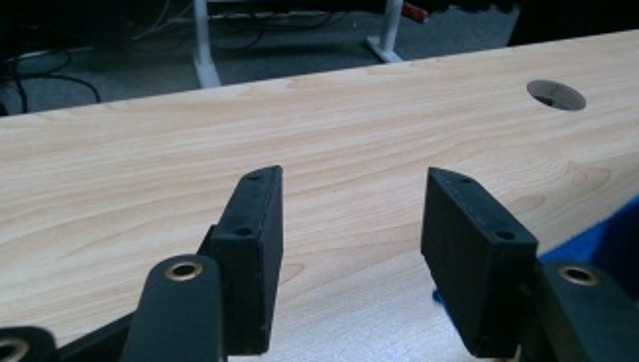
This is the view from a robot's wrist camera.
1. camera to the spot at pixel <374, 54> distance pls
Answer in m.
About 1.782 meters
2. Quick check: how far is the spot at pixel <402, 229> from the spot at pixel <341, 97> in m?
About 0.134 meters
3. Range to the spot at pixel <588, 191> in m?
About 0.279 meters
